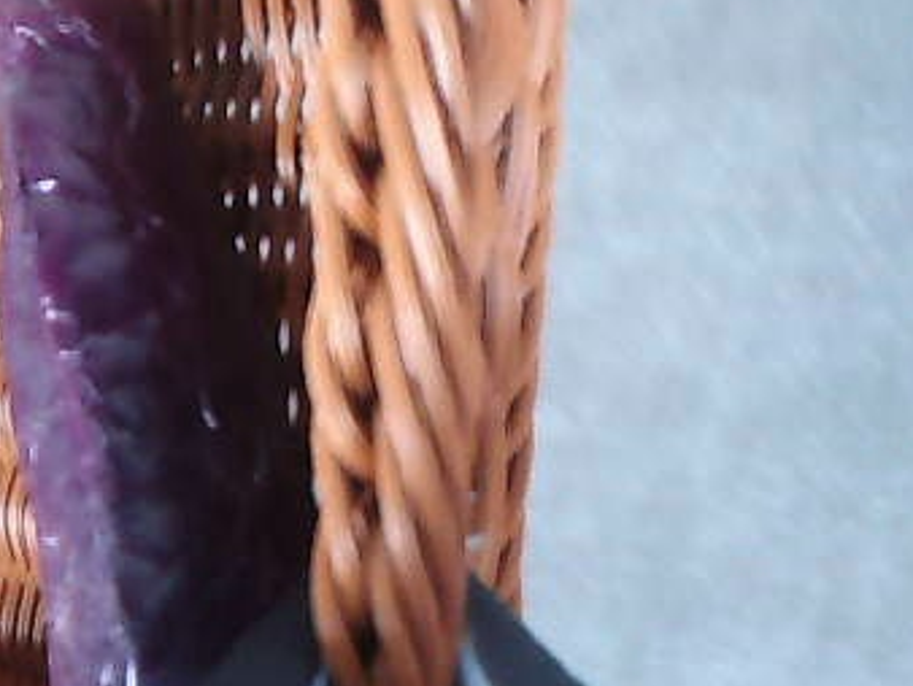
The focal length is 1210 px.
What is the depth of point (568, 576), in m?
0.322
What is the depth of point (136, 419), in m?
0.162
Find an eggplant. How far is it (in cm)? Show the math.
Pixel: (158, 449)
Opposite edges: (1, 308), (242, 275)
Span in pixels = √((242 - 1)² + (308 - 275)²) = 243 px
Physical span ≈ 3.4 cm
Distance = focal length · physical span / span in pixels = 1210 · 3.4 / 243 = 16.9 cm
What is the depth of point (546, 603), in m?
0.323
